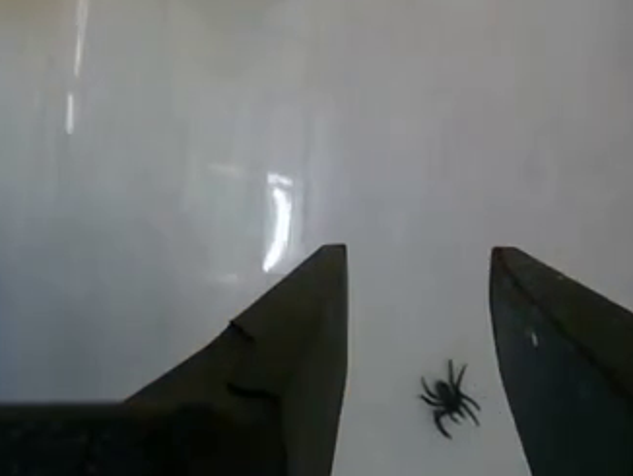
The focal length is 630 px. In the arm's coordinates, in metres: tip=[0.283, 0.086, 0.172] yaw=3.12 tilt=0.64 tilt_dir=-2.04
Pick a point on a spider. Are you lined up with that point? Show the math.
Spider: pixel (451, 395)
Where the gripper would land if it went straight down: (263, 292)
Error right in the image ≈ 0.091 m
Error up in the image ≈ -0.047 m
Image right, in the arm's axes = (cos(yaw), sin(yaw)) = (cos(3.12), sin(3.12)) = (-1.000, 0.022)
Image up, in the arm's axes = (-sin(yaw), cos(yaw)) = (-0.022, -1.000)
Move = error right × image right + error up × image up = 0.091 × (-1.000, 0.022) + (-0.047) × (-0.022, -1.000) = (-0.090, 0.049) m
Target = tip + move = (0.283, 0.086) + (-0.090, 0.049) = (0.193, 0.135) m
Length of the move = √((-0.090)² + 0.049²) = 0.102 m
Lined up (within 0.02 m)? 0.102 ≥ 0.02, so no
